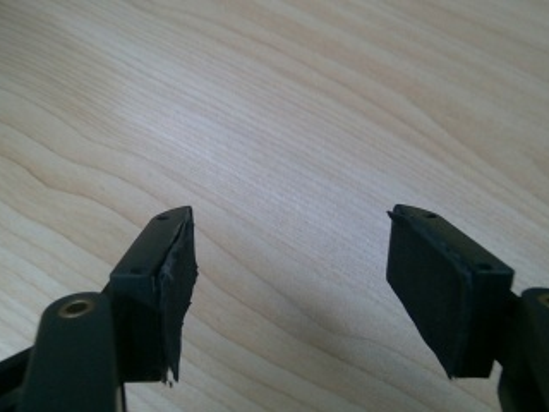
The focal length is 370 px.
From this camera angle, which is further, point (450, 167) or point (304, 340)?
point (450, 167)

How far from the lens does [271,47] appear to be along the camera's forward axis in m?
0.189

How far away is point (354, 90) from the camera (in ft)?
0.591

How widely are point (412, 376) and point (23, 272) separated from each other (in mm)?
153

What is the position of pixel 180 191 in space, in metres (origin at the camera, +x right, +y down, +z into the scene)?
(-0.040, -0.006, 0.158)

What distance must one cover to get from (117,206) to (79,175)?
0.024 meters

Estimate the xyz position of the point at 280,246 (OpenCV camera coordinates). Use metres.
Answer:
(0.002, 0.016, 0.150)

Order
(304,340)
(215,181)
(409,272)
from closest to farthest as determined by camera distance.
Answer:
(409,272), (304,340), (215,181)

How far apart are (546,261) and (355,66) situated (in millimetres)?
119

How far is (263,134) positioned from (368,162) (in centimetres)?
4.8

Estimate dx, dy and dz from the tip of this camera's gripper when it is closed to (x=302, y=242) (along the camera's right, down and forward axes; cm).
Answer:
(0.6, 0.8, 3.8)

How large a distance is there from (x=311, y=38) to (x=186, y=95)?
0.233 ft

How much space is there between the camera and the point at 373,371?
134 mm

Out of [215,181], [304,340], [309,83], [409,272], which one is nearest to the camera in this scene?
[409,272]

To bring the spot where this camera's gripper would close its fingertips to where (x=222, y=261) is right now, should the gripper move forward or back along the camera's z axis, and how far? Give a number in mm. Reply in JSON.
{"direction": "forward", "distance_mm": 35}

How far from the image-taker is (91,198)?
15.6 cm

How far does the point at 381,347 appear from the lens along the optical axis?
137 mm

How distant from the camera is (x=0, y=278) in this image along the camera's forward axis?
14.3 cm

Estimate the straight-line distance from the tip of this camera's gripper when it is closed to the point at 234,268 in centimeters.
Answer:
4.4

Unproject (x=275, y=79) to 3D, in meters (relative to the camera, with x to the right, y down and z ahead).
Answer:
(0.000, -0.061, 0.181)

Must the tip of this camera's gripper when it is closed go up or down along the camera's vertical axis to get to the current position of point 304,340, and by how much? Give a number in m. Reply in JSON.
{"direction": "down", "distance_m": 0.043}

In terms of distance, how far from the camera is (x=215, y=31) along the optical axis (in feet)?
0.631

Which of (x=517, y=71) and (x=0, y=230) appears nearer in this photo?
(x=0, y=230)

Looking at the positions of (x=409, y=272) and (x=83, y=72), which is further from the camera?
(x=83, y=72)

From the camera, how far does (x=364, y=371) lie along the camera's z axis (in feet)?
0.438

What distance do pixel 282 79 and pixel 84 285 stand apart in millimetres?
127

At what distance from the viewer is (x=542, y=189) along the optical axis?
162 millimetres
